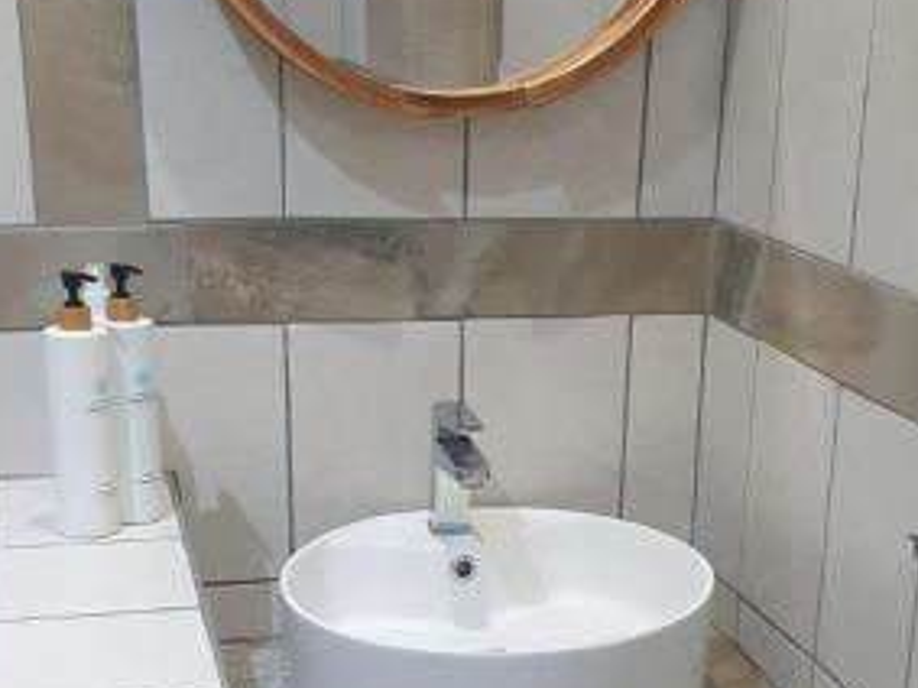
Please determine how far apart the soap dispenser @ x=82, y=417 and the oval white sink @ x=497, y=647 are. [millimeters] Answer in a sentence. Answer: Measured point to point, the soap dispenser @ x=82, y=417 and the oval white sink @ x=497, y=647 are 479 mm apart.
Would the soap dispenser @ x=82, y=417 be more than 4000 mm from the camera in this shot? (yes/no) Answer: no
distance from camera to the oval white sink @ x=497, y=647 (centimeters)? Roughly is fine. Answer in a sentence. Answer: In camera coordinates, the oval white sink @ x=497, y=647 has a depth of 186 cm.
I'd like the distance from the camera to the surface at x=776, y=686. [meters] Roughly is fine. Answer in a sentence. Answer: From the lens, the surface at x=776, y=686 is about 1.90 m away.
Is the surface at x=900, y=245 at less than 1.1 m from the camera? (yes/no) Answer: no
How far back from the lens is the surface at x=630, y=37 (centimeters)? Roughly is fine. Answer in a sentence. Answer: The distance from the camera to the surface at x=630, y=37 is 188 cm.
